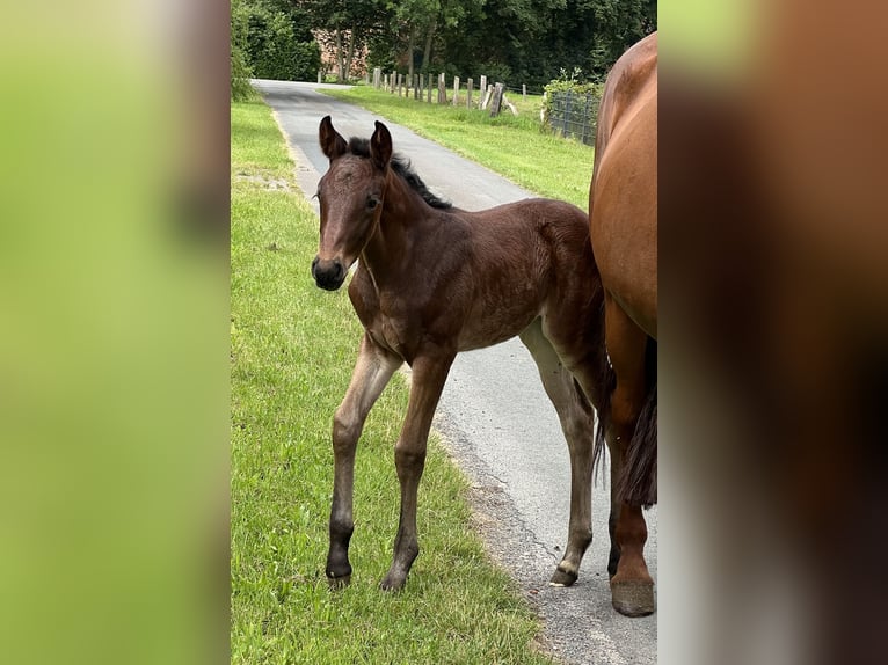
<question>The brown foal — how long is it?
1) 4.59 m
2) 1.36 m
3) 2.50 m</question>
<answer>2</answer>
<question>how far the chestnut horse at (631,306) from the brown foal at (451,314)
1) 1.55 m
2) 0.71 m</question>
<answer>2</answer>
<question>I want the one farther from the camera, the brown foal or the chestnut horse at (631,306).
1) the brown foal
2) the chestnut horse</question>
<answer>1</answer>
